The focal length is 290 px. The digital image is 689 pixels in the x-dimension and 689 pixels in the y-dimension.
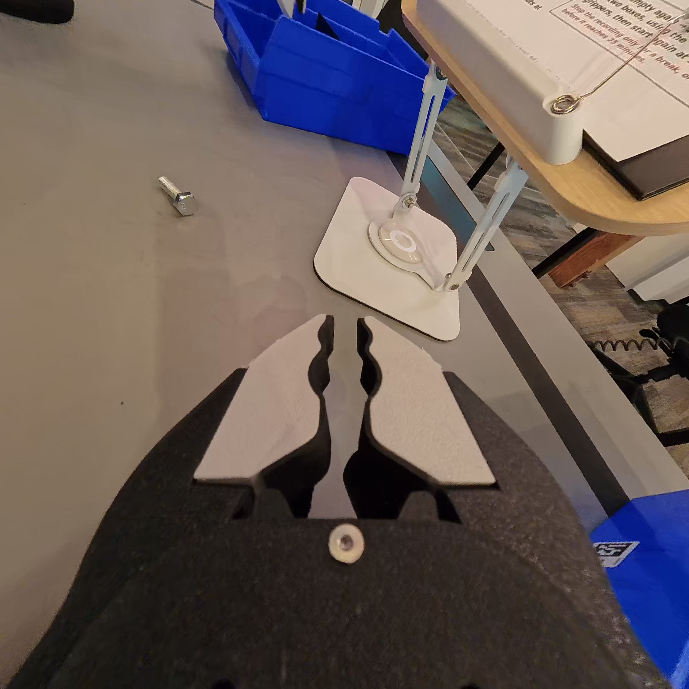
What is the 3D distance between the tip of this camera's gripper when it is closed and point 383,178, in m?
0.38

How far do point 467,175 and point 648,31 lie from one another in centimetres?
318.7

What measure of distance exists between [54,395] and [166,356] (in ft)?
0.17

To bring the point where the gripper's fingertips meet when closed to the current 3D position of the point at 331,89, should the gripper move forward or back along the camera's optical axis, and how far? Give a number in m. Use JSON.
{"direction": "forward", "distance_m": 0.223}

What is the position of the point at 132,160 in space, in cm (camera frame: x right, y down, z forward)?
(-18.3, -15.9, 25.0)

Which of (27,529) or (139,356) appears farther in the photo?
(139,356)

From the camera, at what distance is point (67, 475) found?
0.14m

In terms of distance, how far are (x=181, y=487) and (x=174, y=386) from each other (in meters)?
0.13

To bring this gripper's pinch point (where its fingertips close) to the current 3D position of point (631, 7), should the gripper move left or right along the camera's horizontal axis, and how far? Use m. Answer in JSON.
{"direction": "right", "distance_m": 0.167}

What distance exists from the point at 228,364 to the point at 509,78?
23.9 centimetres

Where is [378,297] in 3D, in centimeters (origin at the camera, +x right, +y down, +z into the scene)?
(3.3, -4.6, 28.3)

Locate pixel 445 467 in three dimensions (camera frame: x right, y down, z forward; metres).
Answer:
(0.023, 0.028, 0.065)

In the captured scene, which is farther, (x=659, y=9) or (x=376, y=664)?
(x=659, y=9)

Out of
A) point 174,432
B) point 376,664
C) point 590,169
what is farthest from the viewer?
point 590,169

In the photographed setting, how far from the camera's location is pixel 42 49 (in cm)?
27.4

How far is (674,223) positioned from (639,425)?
14.05 inches

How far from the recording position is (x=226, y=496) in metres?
0.06

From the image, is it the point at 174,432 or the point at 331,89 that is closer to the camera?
the point at 174,432

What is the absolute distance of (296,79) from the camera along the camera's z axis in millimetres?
343

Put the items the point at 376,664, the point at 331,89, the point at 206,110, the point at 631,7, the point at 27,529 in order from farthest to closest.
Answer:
the point at 331,89, the point at 206,110, the point at 631,7, the point at 27,529, the point at 376,664

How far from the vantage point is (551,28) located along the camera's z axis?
0.18 m

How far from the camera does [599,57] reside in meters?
0.16

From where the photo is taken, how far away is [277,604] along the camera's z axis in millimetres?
42

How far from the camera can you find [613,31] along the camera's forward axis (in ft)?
0.55

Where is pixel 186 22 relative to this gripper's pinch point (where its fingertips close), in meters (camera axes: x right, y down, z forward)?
(-0.234, -0.465, 0.285)

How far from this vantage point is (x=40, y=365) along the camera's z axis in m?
0.15

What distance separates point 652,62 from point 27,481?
369 mm
